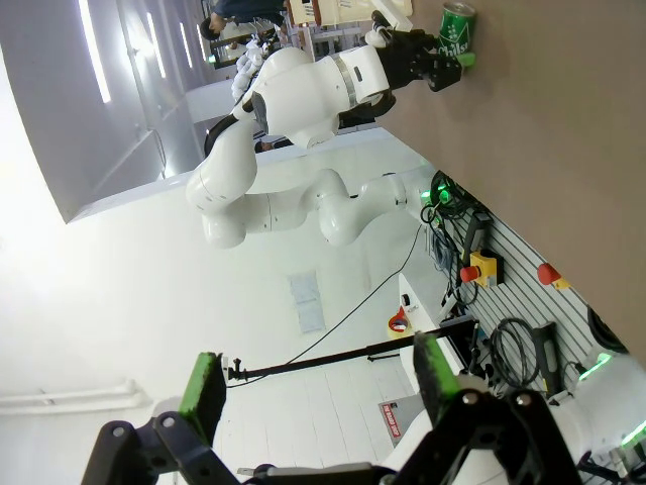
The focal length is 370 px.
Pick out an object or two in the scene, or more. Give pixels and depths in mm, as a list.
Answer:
- green can (460, 22): 447 mm

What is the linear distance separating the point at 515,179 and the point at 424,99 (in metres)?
0.327

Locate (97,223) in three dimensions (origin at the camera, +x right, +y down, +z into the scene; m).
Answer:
(-1.452, -0.164, 2.022)

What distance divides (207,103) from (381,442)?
6.434 m

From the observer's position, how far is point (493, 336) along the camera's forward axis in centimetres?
94.4

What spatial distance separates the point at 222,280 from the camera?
2.396 m

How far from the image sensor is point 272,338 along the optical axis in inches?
109.19

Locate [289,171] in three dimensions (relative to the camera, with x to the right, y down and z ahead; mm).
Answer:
(-194, -448, 2047)

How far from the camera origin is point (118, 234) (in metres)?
2.090

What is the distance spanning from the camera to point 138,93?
3867mm

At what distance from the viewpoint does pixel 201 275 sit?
2347 mm

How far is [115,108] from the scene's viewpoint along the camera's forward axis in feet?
10.367

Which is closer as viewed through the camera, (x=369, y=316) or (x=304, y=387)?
(x=369, y=316)

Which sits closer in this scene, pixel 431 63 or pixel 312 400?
pixel 431 63

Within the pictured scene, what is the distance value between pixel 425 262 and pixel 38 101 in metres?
2.617

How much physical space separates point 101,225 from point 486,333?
2.218 meters

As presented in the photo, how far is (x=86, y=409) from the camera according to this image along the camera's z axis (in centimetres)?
294.6

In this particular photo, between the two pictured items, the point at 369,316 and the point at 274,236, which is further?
the point at 369,316
